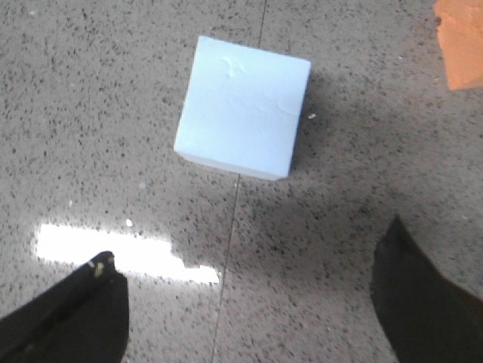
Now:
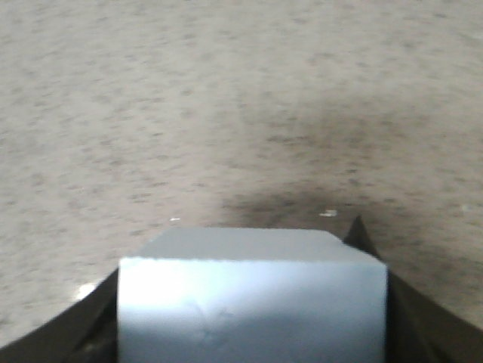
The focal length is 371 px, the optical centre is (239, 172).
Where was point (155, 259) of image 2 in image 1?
moved
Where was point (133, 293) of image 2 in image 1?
moved
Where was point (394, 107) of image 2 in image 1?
[313, 14]
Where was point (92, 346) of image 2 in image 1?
on the gripper
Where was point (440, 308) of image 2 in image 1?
on the gripper
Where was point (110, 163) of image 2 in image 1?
[84, 33]
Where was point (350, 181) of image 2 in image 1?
hidden
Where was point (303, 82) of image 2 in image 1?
out of view
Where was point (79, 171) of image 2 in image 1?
[58, 36]
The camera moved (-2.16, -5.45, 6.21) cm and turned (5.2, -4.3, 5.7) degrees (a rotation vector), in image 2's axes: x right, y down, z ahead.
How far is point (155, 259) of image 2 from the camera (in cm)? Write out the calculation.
Same point in image 1: it moved, so can't triangulate
Depth: about 8.1 cm
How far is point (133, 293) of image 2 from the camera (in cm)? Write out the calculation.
Same point in image 1: it moved, so can't triangulate
Depth: about 8.0 cm
